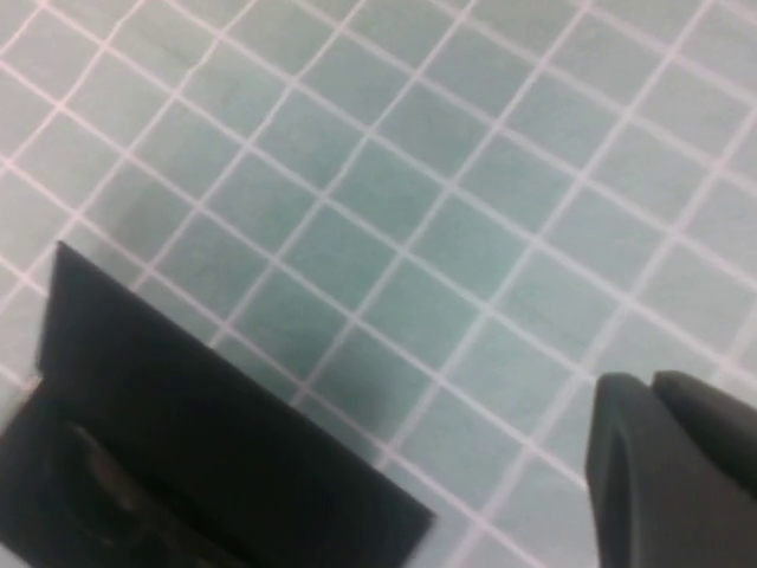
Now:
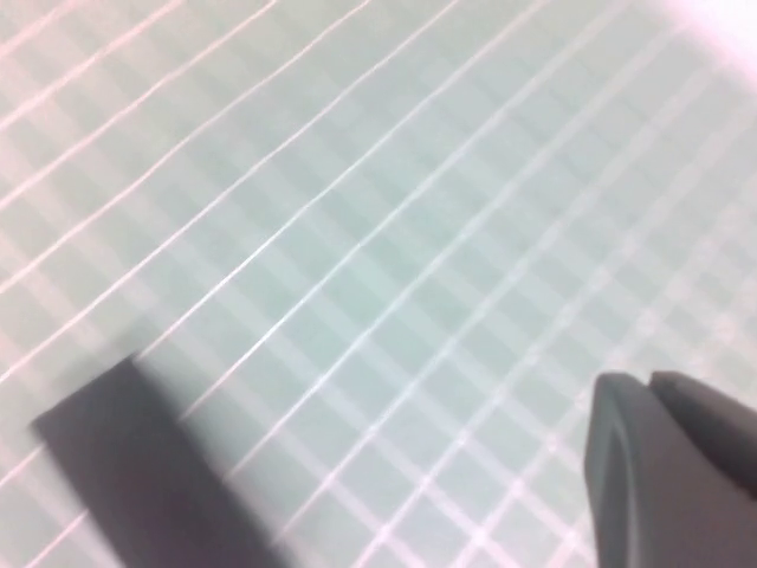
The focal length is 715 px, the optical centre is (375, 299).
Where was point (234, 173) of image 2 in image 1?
[171, 81]
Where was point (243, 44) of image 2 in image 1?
out of view
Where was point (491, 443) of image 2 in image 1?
[563, 393]
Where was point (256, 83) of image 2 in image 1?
out of view
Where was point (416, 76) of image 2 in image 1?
out of view
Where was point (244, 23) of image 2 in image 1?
out of view
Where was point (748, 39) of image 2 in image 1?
out of view
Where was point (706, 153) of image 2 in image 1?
out of view
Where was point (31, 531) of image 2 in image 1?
out of view
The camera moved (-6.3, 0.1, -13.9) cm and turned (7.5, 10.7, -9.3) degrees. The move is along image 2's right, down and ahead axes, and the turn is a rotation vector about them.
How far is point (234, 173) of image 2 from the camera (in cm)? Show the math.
In image 1: (171, 81)
Lens distortion: small
Corrected for the turn = (171, 81) rotated by (-7.5, -10.7, 9.3) degrees = (60, 127)
Shift in x = 60 − 234 = -174 px
Pixels from centre = 60 − 375 = -315 px
Depth = (focal length × move right − pixels from centre × move ahead) ÷ shift = (715 × (-6.3) − (-315) × (-13.9)) ÷ (-174) = (-4504.5 − 4378.5) ÷ (-174) = -8883 ÷ (-174) = 51.1 cm
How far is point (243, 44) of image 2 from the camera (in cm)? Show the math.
In image 1: out of view, so can't triangulate
Estimated depth ≈ 54.9 cm
